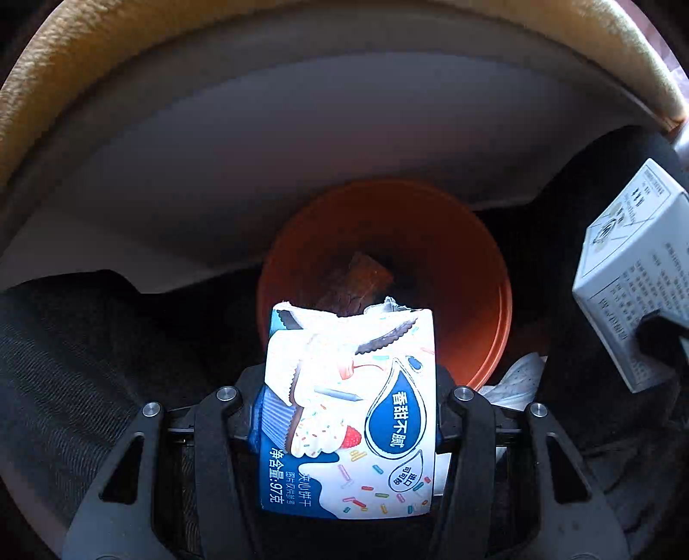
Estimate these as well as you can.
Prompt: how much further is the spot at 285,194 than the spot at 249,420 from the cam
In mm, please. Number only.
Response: 155

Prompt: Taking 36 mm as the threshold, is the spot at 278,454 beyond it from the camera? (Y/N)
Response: Y

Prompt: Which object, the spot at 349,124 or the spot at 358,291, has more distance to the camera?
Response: spot at 358,291

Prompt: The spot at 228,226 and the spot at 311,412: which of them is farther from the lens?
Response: spot at 228,226

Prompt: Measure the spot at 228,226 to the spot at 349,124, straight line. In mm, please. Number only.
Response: 167

